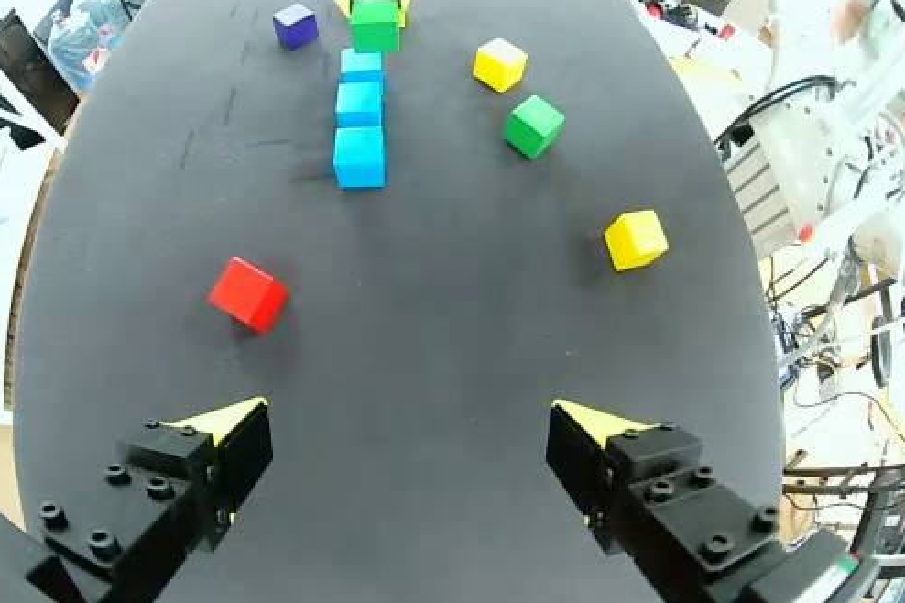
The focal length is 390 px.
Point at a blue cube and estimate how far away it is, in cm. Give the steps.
Position in the image: (359, 151)
Edges: (334, 157), (383, 157)
Apparent span = 383 - 334 = 49 px
Real span ≈ 3.1 cm
Distance = focal length * real span / apparent span = 390 * 3.1 / 49 = 24.7 cm
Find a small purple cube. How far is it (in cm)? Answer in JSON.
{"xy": [294, 22], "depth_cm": 28.4}
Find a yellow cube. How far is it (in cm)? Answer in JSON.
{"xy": [636, 242], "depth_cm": 21.5}
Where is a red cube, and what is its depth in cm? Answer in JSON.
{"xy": [246, 292], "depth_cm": 20.2}
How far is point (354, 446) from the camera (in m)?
0.201
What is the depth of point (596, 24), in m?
0.342
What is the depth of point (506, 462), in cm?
19.8
